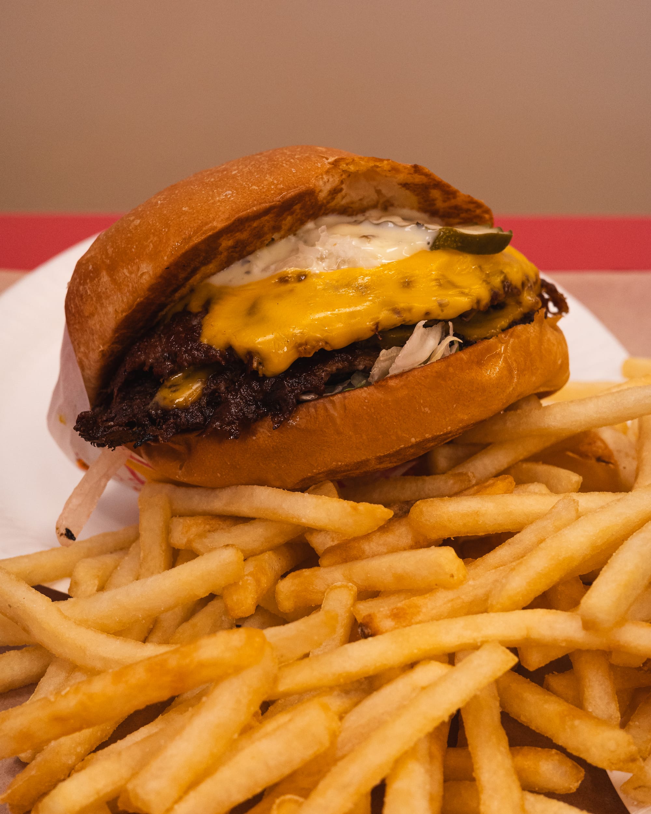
**Question:** what depth is the golden french fry seen at <279, 508> at
**Answer:** 21.5 centimetres

**Question:** I'd like the distance from the camera to the charred beef patty seen at <221, 386>.
**Answer:** 22.9 centimetres

**Question:** Distance between the golden french fry seen at <279, 508> and the charred beef patty seen at <221, 386> please
**Answer:** 3.2 centimetres

**Question:** Depth of the melted cheddar cheese slice seen at <357, 303> from the viewer?
**Answer:** 22.3 centimetres

